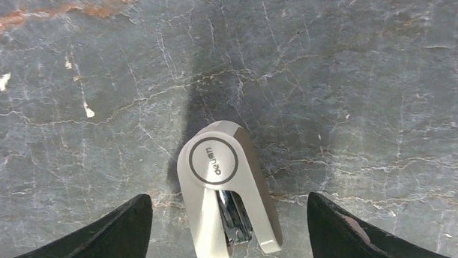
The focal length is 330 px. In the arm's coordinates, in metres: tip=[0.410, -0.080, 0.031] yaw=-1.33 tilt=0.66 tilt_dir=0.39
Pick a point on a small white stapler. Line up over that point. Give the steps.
Small white stapler: pixel (230, 208)
Going straight down, the gripper lands at: (228, 201)
Error right in the picture ≈ 0.002 m
Error up in the picture ≈ 0.000 m
Picture right, in the arm's axes = (cos(yaw), sin(yaw)) = (cos(-1.33), sin(-1.33)) = (0.238, -0.971)
Picture up, in the arm's axes = (-sin(yaw), cos(yaw)) = (0.971, 0.238)
Move = error right × picture right + error up × picture up = 0.002 × (0.238, -0.971) + 0.000 × (0.971, 0.238) = (0.000, -0.002) m
Goal = tip + move = (0.410, -0.080) + (0.000, -0.002) = (0.410, -0.082) m
Length of the move = √(0.000² + (-0.002)²) = 0.002 m
Lined up before the move (within 0.02 m)? 0.002 < 0.02, so yes
